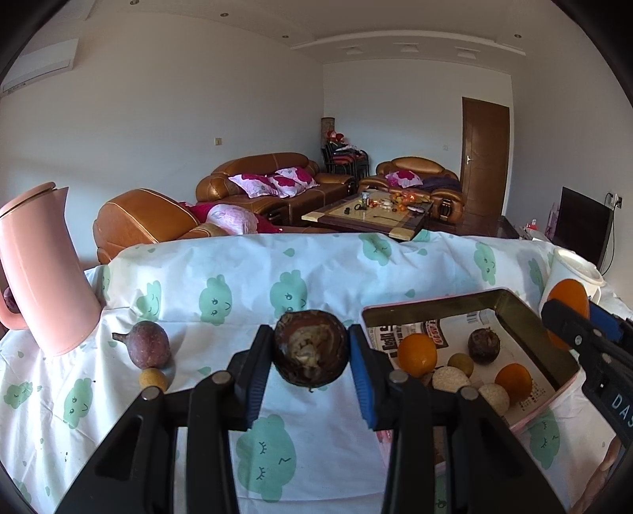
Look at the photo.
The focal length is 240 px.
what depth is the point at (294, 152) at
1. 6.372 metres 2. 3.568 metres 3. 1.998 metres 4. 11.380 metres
2

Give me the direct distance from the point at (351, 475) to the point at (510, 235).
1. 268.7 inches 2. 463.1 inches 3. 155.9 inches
3

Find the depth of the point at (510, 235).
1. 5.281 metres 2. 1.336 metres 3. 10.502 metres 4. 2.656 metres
4

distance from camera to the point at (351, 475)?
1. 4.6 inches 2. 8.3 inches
1

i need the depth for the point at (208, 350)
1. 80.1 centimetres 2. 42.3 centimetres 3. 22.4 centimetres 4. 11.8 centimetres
3

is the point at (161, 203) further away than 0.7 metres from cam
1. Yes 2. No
1

